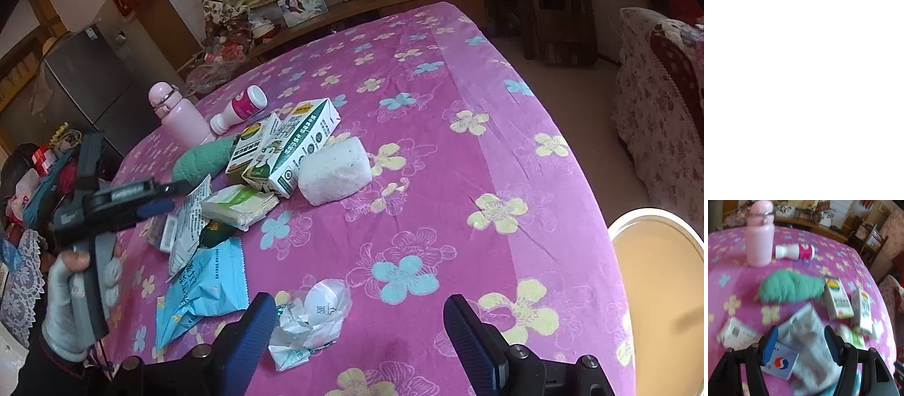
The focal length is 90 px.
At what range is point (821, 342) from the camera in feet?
0.41

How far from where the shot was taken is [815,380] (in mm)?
93

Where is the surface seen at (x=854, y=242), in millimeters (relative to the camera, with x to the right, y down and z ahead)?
(774, -880, 1126)

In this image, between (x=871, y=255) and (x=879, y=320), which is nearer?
(x=879, y=320)

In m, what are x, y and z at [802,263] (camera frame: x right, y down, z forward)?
(-0.009, -0.104, 0.261)

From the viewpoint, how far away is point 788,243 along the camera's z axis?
31.6cm

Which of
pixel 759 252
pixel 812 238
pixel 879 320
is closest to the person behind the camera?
pixel 759 252

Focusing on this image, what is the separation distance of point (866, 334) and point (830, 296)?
0.12m

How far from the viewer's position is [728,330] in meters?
0.10

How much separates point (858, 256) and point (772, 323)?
25.46 inches

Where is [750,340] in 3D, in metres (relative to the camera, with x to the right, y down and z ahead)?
(-0.086, 0.065, 0.112)

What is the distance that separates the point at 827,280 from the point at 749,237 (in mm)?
196

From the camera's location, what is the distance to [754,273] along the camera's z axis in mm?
190

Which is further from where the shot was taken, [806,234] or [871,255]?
[871,255]

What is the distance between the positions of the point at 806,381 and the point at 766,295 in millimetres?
143

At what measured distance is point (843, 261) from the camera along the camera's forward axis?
1.204 ft

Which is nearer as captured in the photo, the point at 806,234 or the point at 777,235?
the point at 777,235

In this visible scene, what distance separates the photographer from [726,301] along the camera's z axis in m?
0.13

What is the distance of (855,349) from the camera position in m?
0.06

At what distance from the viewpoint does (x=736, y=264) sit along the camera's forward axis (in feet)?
0.62

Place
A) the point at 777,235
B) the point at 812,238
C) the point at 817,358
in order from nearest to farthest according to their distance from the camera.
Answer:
1. the point at 817,358
2. the point at 777,235
3. the point at 812,238

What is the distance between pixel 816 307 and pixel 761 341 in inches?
5.19

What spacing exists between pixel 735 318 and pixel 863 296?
289 millimetres
